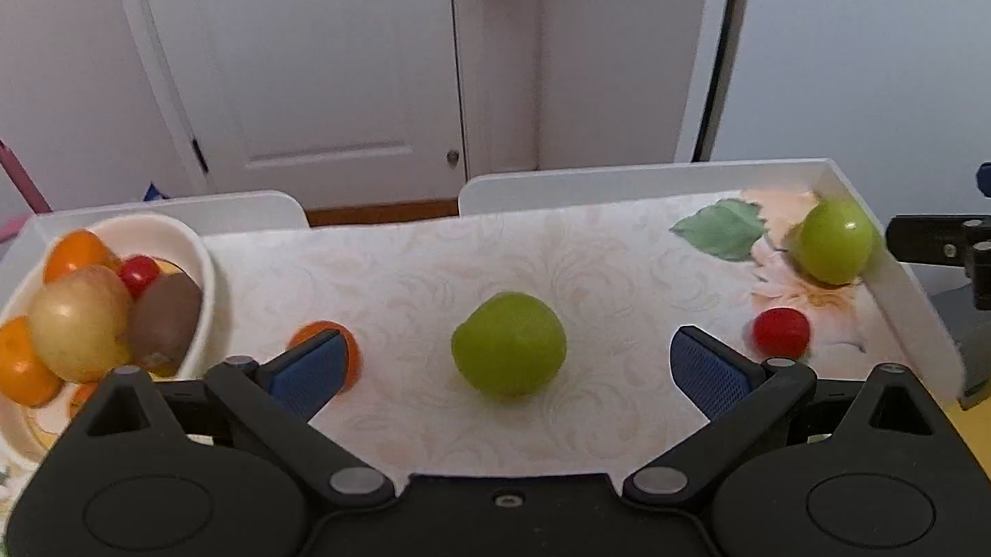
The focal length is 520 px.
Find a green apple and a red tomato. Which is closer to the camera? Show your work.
Green apple: at (510, 346), depth ≈ 22.2 cm
Red tomato: at (139, 272), depth ≈ 26.8 cm
Depths: 22.2 < 26.8
Closer to the camera: green apple
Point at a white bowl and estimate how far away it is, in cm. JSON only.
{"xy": [128, 234], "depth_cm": 29.8}
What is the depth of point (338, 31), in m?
1.093
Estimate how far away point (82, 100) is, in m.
0.810
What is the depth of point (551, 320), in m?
0.233
